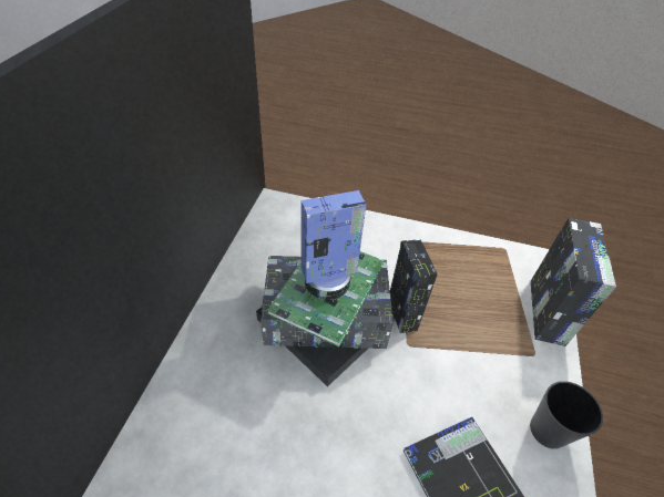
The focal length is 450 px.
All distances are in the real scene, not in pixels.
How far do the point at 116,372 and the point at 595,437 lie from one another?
156.1cm

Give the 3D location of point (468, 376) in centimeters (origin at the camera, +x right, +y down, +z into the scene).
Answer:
(26.6, 25.1, 87.4)

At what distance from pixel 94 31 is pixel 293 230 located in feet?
2.19

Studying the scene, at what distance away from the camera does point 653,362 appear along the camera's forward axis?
68.85 inches

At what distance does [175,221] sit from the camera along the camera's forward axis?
0.79 metres

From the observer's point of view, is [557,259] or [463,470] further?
[557,259]

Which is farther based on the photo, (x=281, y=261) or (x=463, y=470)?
(x=281, y=261)

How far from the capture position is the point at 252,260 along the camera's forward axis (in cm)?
104.8

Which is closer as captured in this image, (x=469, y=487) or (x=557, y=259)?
(x=469, y=487)

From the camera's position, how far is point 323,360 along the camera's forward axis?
845 mm

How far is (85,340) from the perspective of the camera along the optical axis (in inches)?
24.50

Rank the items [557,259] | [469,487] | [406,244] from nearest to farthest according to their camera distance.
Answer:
1. [469,487]
2. [406,244]
3. [557,259]

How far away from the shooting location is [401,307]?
898 mm

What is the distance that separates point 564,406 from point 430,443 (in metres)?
0.25

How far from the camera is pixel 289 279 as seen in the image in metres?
0.84

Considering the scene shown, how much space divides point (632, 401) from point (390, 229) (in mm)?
1223

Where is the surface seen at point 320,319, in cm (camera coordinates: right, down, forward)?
(-2.0, 12.5, 78.5)

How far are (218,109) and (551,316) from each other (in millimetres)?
762

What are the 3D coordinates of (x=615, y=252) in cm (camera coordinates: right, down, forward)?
(135.2, 2.1, 214.2)

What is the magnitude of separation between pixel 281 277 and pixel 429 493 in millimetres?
446

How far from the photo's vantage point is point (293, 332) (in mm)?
826

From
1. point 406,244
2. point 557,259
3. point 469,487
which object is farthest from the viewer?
point 557,259

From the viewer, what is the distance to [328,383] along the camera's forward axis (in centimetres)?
83.8
